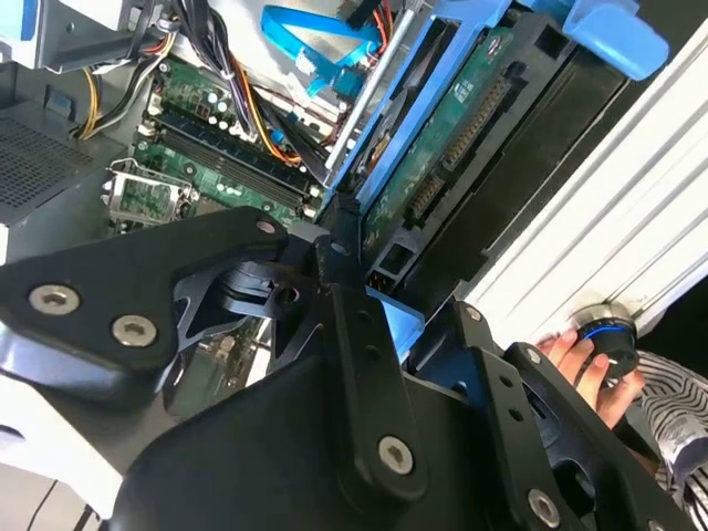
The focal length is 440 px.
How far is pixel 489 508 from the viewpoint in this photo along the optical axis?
0.235 feet

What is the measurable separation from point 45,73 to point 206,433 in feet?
1.378

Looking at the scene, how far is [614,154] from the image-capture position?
37.5cm

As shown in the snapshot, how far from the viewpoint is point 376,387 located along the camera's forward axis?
0.250ft

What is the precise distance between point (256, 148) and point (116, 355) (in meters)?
0.321

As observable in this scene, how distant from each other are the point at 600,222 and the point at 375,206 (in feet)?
1.133

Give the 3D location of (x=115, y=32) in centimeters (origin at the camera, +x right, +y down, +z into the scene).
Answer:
(-14.4, -13.9, 26.3)

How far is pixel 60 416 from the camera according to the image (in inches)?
2.47

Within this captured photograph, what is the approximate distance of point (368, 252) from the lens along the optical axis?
13.5 cm

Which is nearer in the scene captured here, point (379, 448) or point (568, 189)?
point (379, 448)

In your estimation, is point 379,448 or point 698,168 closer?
point 379,448

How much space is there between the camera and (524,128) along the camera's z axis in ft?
0.362

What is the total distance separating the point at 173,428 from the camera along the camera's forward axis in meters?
0.063

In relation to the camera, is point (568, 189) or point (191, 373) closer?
point (568, 189)

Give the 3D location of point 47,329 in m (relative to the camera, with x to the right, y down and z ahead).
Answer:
(-0.044, 0.010, 0.063)

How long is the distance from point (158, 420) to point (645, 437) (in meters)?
0.791

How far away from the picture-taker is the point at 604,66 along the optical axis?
0.331 ft

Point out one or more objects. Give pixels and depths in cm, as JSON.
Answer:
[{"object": "disk", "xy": [454, 133], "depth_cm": 11.6}]
